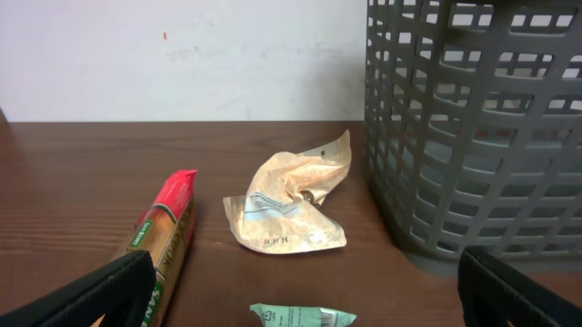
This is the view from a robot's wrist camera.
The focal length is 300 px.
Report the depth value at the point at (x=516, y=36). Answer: 154 mm.
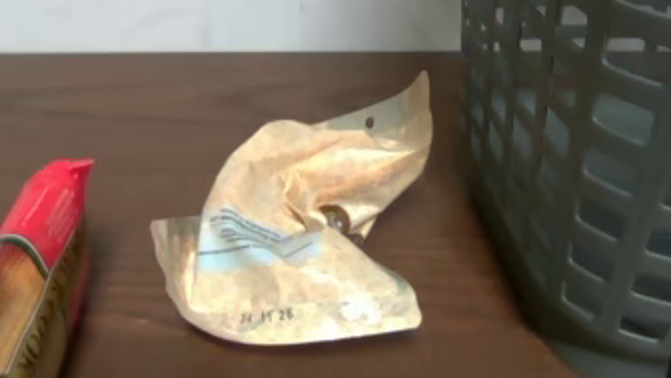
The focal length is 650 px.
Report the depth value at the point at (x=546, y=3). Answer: 260 mm.
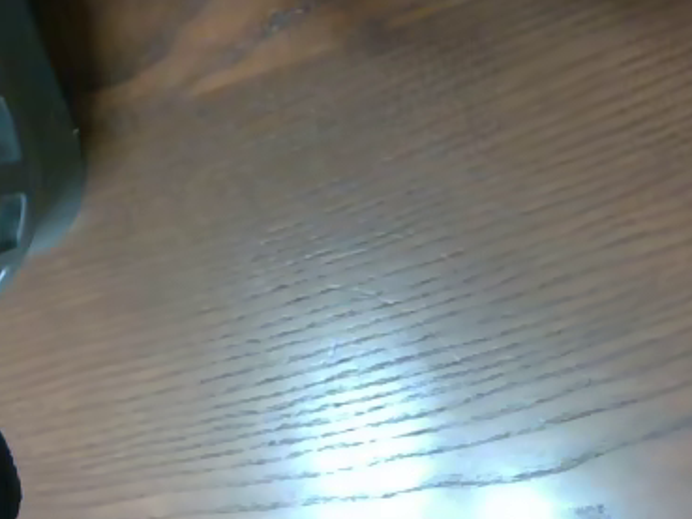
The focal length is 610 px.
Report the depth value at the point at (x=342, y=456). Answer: 236 mm.
